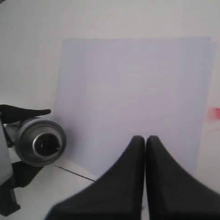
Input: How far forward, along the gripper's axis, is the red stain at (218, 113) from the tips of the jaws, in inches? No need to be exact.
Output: It's 4 in.
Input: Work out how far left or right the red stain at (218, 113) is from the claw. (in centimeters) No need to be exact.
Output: Something like 8 cm to the right.
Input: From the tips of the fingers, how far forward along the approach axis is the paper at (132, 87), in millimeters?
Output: About 194 mm.
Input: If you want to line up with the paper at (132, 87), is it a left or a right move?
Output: Going by the photo, left.
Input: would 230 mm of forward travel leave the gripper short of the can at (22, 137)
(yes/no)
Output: no
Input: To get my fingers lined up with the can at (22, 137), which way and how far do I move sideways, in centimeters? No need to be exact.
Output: My estimate is 15 cm to the left.
